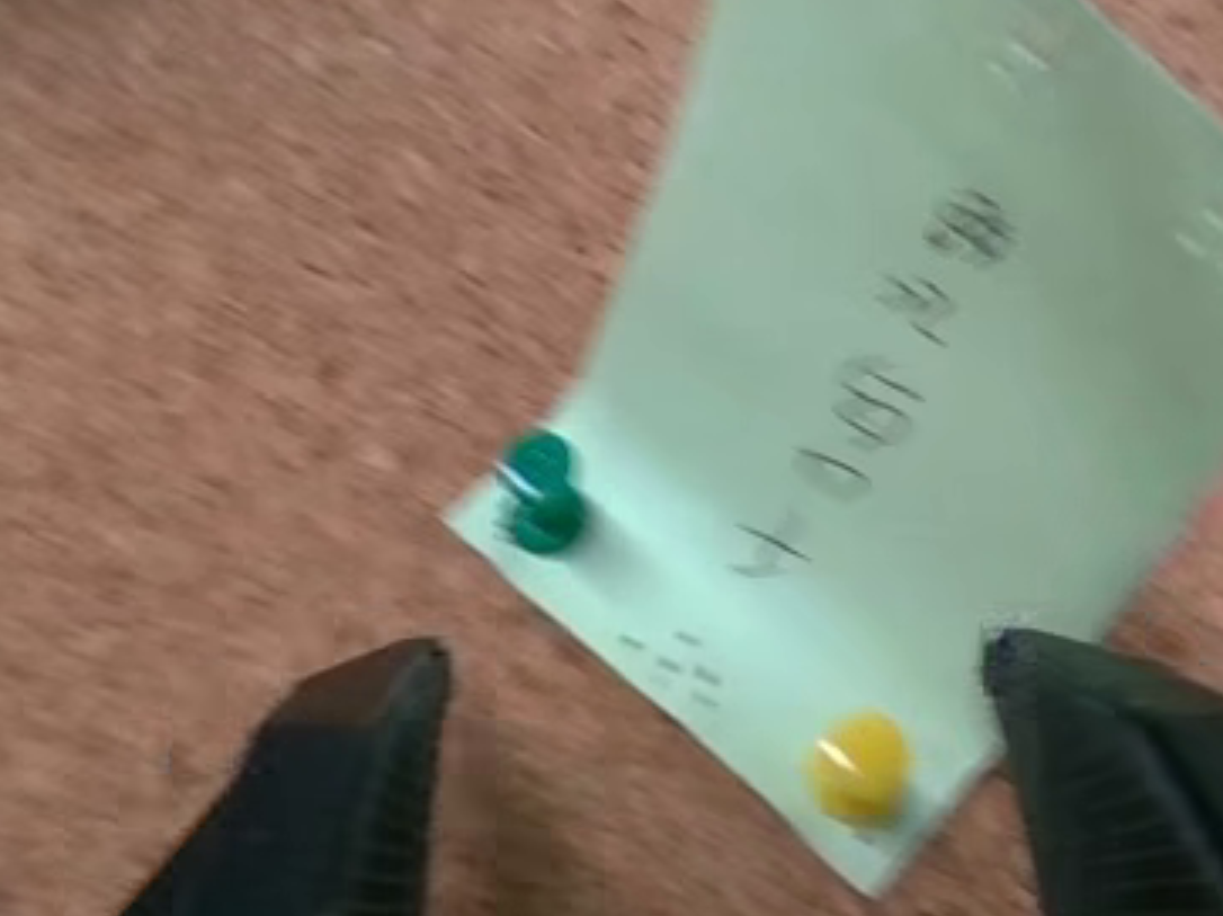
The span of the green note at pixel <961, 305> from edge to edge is 64 mm.
